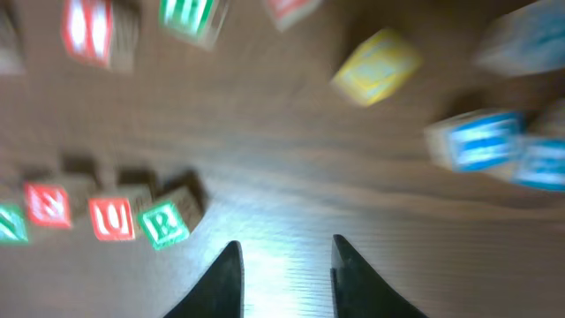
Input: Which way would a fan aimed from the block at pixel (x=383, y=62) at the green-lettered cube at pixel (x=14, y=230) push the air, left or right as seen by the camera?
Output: left
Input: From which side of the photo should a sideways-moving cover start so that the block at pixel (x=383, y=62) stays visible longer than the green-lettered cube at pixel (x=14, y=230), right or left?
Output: left
